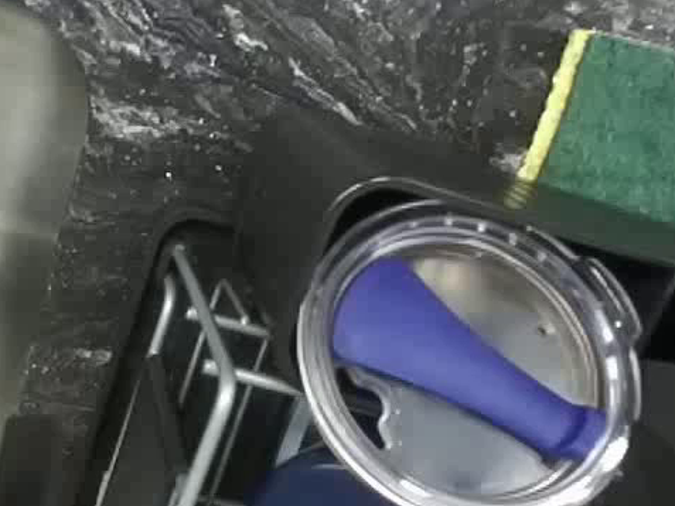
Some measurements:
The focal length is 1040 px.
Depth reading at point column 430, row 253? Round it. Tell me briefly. Roughly 28 cm.
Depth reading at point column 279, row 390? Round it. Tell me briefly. Roughly 28 cm.
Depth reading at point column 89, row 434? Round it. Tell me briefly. Roughly 44 cm.
